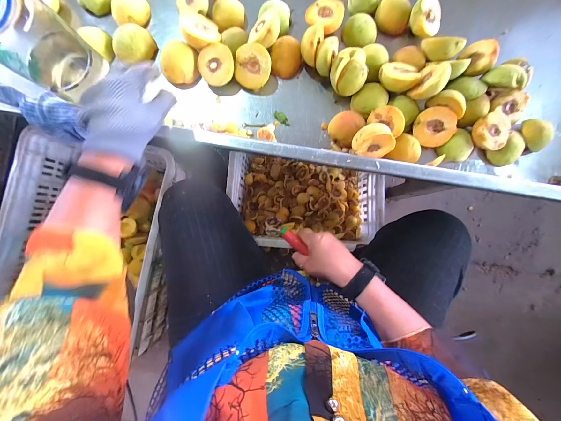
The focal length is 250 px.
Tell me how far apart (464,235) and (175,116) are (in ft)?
1.760

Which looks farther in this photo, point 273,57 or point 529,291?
point 529,291

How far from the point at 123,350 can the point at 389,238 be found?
1.500 ft

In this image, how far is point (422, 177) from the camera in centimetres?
37.3

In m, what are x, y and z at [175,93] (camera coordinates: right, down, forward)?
(-0.186, -0.206, 0.436)

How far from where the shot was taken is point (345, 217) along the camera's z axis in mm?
625

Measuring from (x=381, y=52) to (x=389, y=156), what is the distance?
0.168 metres

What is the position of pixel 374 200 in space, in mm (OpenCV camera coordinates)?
(211, -23, 556)

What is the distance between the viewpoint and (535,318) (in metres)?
0.754

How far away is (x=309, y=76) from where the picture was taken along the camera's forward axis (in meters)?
0.432

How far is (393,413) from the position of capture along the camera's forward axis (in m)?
0.183

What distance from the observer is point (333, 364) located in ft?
0.690

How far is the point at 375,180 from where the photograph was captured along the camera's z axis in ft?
1.813

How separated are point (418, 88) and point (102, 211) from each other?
0.465 meters

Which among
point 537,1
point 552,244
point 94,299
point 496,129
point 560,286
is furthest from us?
point 552,244

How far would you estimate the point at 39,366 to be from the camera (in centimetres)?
19.1

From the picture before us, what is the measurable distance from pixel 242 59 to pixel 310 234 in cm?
30.3

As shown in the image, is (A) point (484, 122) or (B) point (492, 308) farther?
(B) point (492, 308)

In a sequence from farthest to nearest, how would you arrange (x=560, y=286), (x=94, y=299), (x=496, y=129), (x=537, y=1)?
(x=560, y=286)
(x=537, y=1)
(x=496, y=129)
(x=94, y=299)

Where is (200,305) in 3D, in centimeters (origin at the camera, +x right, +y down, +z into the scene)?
(-13.6, 16.1, 41.9)

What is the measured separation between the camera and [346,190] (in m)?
0.631

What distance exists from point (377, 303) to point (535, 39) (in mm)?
552

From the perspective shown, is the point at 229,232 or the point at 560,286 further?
the point at 560,286
